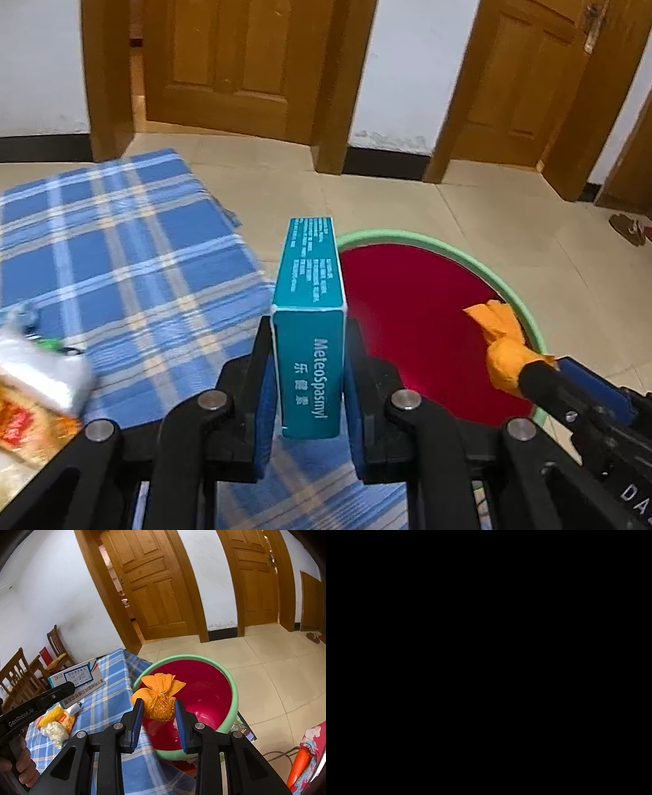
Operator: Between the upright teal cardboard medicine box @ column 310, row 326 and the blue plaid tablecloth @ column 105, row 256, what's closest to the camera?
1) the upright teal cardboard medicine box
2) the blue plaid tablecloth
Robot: 1
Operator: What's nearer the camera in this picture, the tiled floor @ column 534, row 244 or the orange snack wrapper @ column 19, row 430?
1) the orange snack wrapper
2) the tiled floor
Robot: 1
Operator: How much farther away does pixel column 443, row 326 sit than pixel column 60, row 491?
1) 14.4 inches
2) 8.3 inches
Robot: 1
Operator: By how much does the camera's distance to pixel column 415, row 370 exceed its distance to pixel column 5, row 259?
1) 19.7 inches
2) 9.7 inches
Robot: 2
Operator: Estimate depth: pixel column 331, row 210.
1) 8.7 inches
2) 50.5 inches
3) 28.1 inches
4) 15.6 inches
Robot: 2
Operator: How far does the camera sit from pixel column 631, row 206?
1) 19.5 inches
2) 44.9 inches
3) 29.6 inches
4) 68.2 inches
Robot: 4
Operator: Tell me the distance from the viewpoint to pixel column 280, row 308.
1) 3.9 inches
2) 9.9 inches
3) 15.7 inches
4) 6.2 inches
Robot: 1
